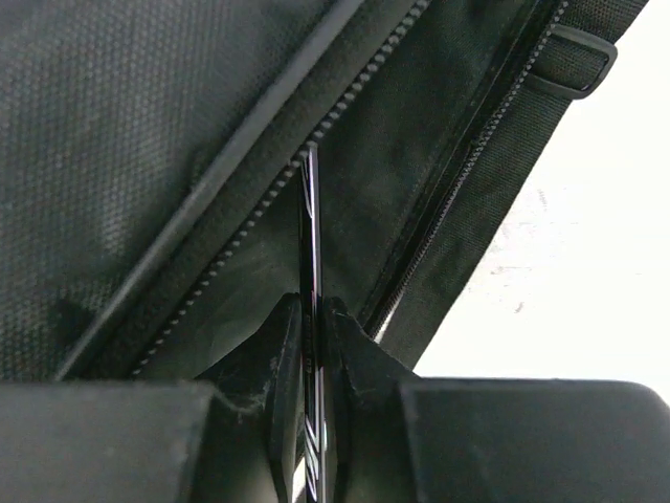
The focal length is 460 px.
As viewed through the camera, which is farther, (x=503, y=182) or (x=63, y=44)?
(x=503, y=182)

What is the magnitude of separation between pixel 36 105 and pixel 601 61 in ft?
0.469

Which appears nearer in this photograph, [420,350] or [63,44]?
[63,44]

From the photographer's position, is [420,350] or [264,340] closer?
[264,340]

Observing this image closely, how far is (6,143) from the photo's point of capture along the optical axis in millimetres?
74

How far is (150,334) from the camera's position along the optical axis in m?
0.088

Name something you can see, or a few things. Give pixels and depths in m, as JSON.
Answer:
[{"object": "racket shaft", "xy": [311, 210], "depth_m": 0.126}]

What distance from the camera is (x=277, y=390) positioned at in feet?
0.263

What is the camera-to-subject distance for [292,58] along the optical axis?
89 mm

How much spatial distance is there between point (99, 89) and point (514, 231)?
0.419 feet

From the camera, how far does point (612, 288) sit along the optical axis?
15.0 cm

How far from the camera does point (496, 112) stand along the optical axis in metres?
0.138

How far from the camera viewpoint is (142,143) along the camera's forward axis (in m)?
0.080

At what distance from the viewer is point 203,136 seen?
0.085m

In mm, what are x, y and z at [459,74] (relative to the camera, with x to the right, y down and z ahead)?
(37, -52, 135)

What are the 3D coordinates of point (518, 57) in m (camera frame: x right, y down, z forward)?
(0.053, -0.056, 0.133)

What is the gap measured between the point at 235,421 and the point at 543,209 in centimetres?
13.4

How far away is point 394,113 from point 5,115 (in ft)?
0.316
